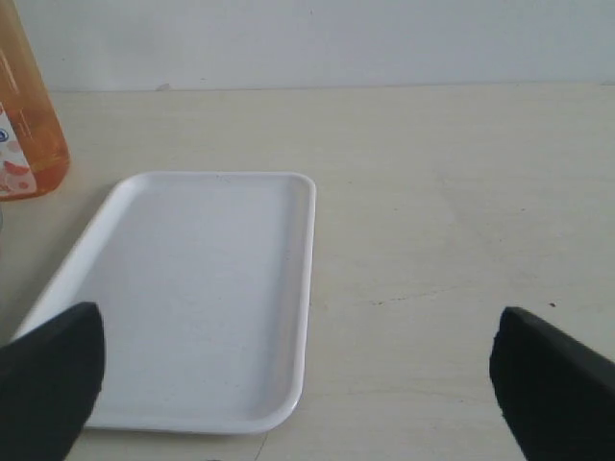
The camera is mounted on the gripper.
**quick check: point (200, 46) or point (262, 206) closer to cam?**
point (262, 206)

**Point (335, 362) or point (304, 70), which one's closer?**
point (335, 362)

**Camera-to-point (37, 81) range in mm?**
447

